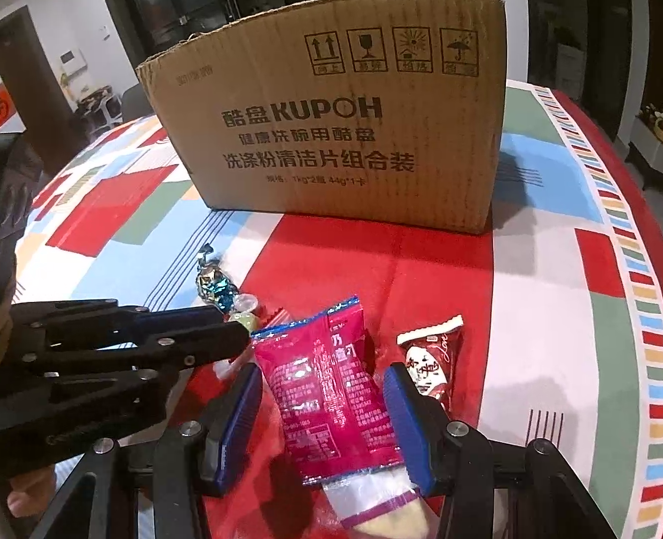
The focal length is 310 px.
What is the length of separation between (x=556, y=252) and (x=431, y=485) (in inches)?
7.10

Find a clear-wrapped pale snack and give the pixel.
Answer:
(388,517)

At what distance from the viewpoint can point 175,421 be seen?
0.143 metres

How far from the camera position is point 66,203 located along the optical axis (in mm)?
447

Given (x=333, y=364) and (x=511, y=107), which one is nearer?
(x=333, y=364)

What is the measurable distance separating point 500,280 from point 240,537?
19.8 centimetres

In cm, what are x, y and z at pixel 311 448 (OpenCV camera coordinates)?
(-0.8, 7.3, 11.1)

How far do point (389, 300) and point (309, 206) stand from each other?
9.4 cm

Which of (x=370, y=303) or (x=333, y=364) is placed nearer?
(x=333, y=364)

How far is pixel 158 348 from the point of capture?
106 millimetres

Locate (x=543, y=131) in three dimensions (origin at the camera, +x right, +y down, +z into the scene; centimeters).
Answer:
(25.3, -16.9, 27.6)

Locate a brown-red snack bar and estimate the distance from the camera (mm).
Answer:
(433, 357), 126 mm

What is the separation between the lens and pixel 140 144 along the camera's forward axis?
0.512m

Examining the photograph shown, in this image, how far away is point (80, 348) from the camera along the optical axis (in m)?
0.111

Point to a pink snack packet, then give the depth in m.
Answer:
(336, 392), 0.117 m

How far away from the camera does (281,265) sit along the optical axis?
205 millimetres

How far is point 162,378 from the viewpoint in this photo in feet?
0.300

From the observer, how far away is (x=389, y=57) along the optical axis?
0.117m

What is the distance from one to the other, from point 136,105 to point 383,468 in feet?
3.766
